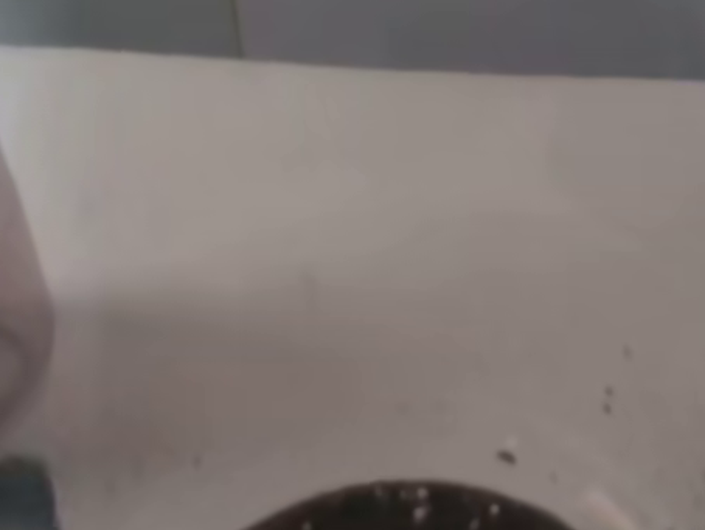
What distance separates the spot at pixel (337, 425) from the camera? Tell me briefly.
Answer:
Measured from the camera, the spot at pixel (337, 425) is 27.2 centimeters away.
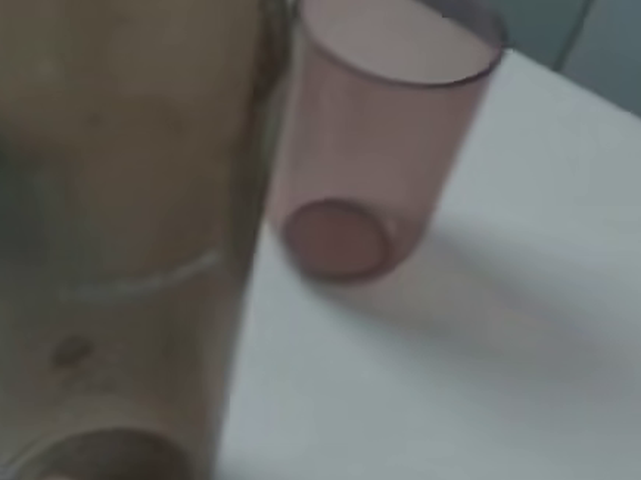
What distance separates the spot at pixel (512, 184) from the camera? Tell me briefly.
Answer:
Measured from the camera, the spot at pixel (512, 184) is 42.9 centimeters away.
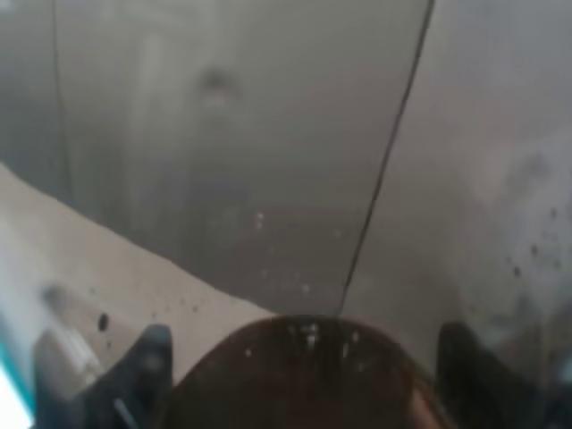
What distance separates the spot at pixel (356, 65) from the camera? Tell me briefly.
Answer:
Measured from the camera, the spot at pixel (356, 65) is 50.5 centimeters away.
